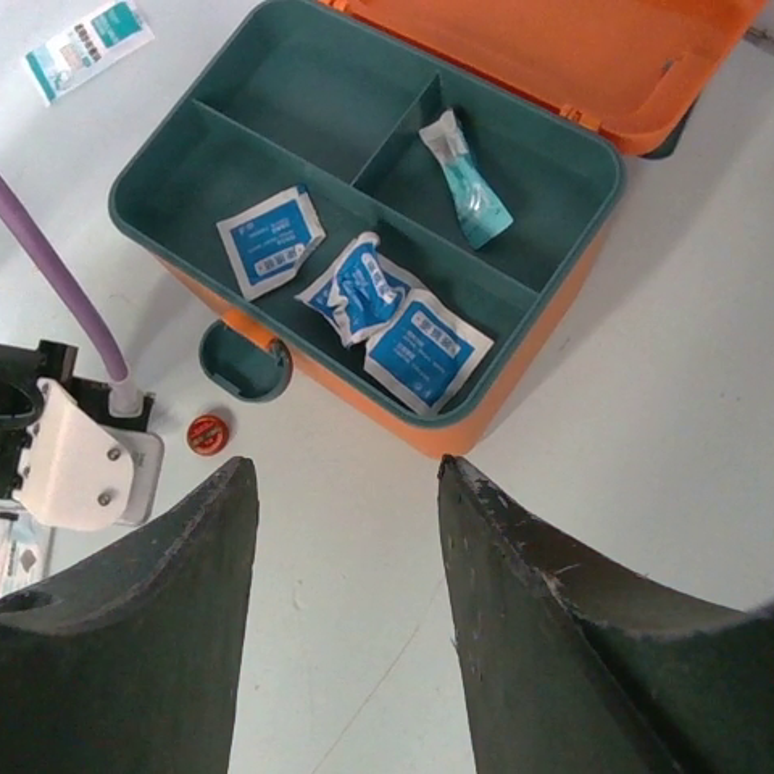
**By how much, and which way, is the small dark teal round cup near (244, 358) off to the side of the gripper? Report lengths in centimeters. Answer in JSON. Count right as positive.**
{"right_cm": -5.1}

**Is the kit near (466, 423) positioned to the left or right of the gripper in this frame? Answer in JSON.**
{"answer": "right"}

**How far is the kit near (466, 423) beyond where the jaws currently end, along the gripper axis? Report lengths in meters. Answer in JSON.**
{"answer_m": 0.103}

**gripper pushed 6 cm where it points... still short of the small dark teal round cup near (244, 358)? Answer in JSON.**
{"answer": true}

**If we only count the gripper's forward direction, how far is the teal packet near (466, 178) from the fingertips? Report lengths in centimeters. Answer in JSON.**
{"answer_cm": 20.9}

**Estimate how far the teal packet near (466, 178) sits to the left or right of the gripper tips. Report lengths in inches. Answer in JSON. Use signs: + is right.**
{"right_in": 2.2}

